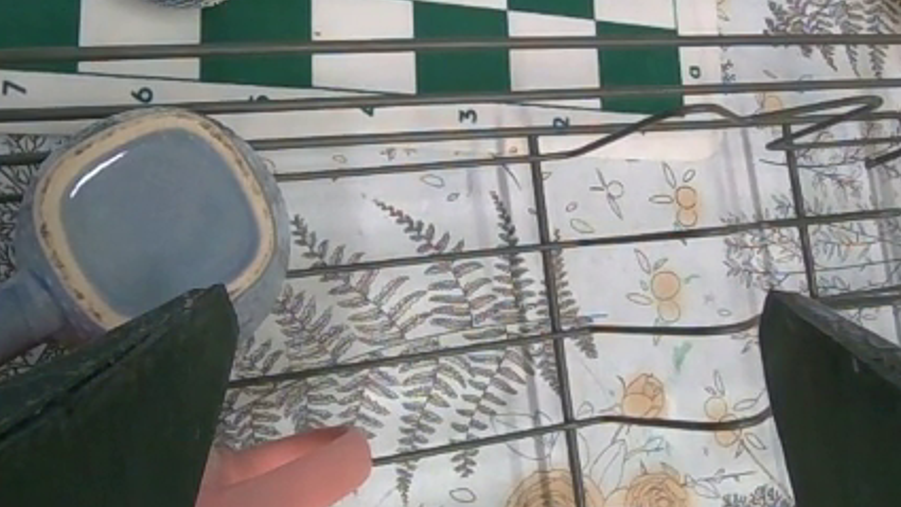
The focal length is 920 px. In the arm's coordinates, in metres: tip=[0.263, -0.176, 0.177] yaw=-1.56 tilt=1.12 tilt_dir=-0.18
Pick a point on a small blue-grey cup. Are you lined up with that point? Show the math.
Small blue-grey cup: at (151, 217)
Spot straight below the gripper: (312, 350)
Error right in the picture: about -0.053 m
Error up in the picture: about 0.021 m
Picture right, in the arm's axes = (cos(yaw), sin(yaw)) = (cos(-1.56), sin(-1.56)) = (0.011, -1.000)
Picture up, in the arm's axes = (-sin(yaw), cos(yaw)) = (1.000, 0.011)
Move = error right * picture right + error up * picture up = -0.053 * (0.011, -1.000) + 0.021 * (1.000, 0.011) = (0.020, 0.053) m
New position = tip + move = (0.263, -0.176) + (0.020, 0.053) = (0.283, -0.123) m
Distance to move = sqrt(0.020^2 + 0.053^2) = 0.057 m
Lined up (within 0.02 m)? 0.057 >= 0.02, so no
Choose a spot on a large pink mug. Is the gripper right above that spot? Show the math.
Large pink mug: at (276, 482)
Spot straight below the gripper: (312, 350)
Error right in the picture: about -0.024 m
Error up in the picture: about -0.032 m
Picture right, in the arm's axes = (cos(yaw), sin(yaw)) = (cos(-1.56), sin(-1.56)) = (0.011, -1.000)
Picture up, in the arm's axes = (-sin(yaw), cos(yaw)) = (1.000, 0.011)
Move = error right * picture right + error up * picture up = -0.024 * (0.011, -1.000) + (-0.032) * (1.000, 0.011) = (-0.032, 0.024) m
New position = tip + move = (0.263, -0.176) + (-0.032, 0.024) = (0.231, -0.152) m
Distance to move = sqrt((-0.032)^2 + 0.024^2) = 0.040 m
Lined up (within 0.02 m)? 0.040 >= 0.02, so no
